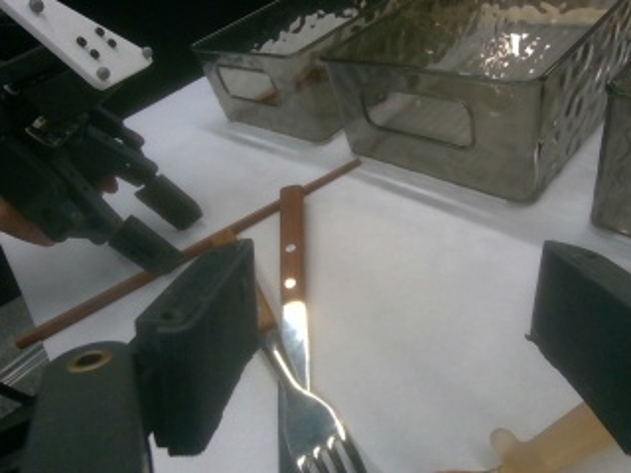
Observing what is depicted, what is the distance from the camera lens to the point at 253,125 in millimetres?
419

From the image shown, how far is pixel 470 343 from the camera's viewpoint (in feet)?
0.616

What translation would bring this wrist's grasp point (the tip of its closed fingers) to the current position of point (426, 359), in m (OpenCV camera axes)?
(0.031, 0.049, 0.078)

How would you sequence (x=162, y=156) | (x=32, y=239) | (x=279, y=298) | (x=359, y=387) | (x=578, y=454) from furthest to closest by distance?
(x=162, y=156), (x=32, y=239), (x=279, y=298), (x=359, y=387), (x=578, y=454)

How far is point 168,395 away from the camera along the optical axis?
0.225ft

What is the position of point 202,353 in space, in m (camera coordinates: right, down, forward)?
(-0.018, 0.019, 0.071)

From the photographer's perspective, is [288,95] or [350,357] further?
[288,95]

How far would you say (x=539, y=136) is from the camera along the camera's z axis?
0.684 ft

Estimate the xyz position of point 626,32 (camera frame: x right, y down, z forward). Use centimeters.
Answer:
(18.7, -12.3, 23.9)

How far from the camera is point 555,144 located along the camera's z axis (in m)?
0.225

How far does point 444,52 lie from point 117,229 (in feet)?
1.007

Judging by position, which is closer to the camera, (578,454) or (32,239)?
(578,454)

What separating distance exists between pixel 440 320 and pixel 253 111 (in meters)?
0.278

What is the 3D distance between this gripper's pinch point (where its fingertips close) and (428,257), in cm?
13.0

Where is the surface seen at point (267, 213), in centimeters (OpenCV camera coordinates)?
(-3.3, -1.6, 30.6)

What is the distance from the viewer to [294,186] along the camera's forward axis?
297 millimetres

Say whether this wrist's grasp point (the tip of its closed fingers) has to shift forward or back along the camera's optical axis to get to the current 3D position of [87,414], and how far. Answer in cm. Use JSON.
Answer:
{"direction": "back", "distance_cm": 5.7}

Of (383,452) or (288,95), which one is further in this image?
(288,95)

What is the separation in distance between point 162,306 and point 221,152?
0.346 m

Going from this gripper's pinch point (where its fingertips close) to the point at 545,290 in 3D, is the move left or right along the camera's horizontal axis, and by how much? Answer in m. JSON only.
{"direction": "right", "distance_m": 0.032}

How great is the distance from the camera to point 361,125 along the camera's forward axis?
0.984 ft

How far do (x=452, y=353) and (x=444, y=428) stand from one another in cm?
3.4

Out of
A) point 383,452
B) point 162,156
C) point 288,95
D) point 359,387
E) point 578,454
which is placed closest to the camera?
point 578,454

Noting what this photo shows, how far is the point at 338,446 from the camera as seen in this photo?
17.2 centimetres

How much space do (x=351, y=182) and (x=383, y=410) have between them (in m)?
0.171

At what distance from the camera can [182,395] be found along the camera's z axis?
0.069 metres

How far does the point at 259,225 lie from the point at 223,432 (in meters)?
0.143
